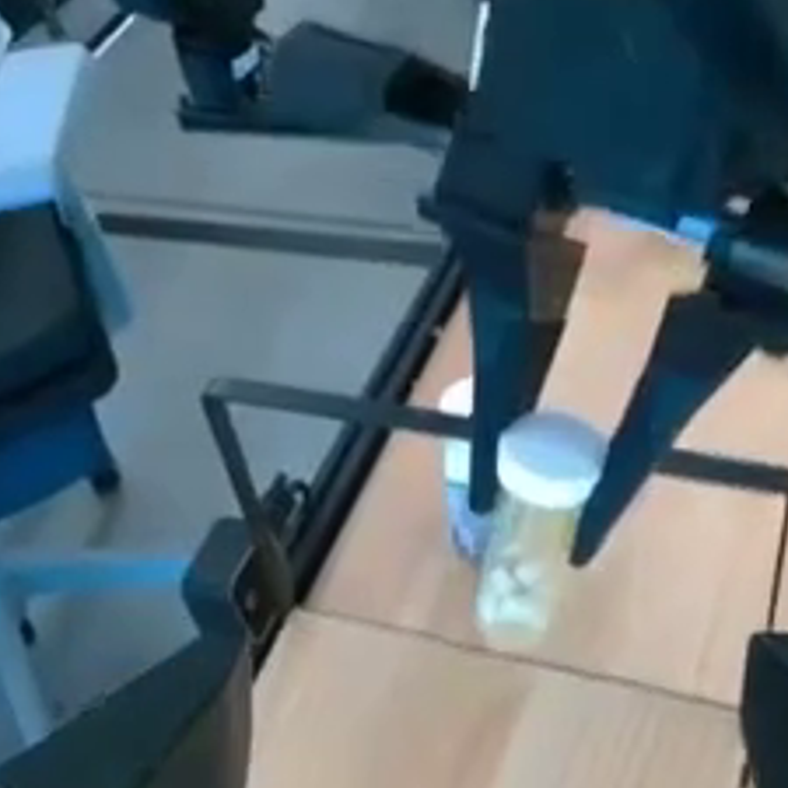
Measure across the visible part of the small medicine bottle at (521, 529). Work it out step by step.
Physical size ≈ 2.0 cm
Opposite edges: (492, 522), (574, 542)
Apparent size = sqrt((574 - 492)^2 + (542 - 522)^2) = 84 px
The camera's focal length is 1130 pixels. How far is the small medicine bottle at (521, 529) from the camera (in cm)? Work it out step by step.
Distance = focal length * physical size / apparent size = 1130 * 2.0 / 84 = 26.9 cm
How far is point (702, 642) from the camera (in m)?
0.511
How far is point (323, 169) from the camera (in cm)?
232.2
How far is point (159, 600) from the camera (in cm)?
161.3
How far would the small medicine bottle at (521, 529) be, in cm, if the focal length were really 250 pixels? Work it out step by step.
Distance = focal length * physical size / apparent size = 250 * 2.0 / 84 = 6.0 cm
